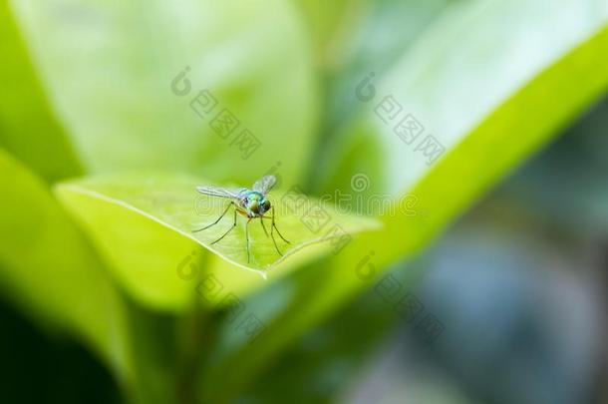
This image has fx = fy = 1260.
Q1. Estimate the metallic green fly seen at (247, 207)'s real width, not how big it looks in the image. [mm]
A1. 8

